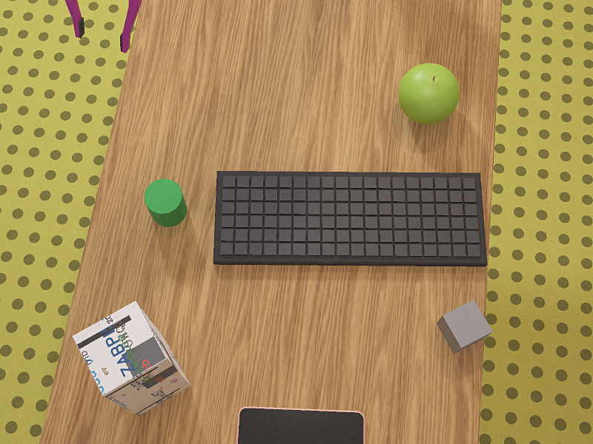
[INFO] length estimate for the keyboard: 0.36 m
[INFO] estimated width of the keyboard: 0.13 m
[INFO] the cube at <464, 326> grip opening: 0.05 m
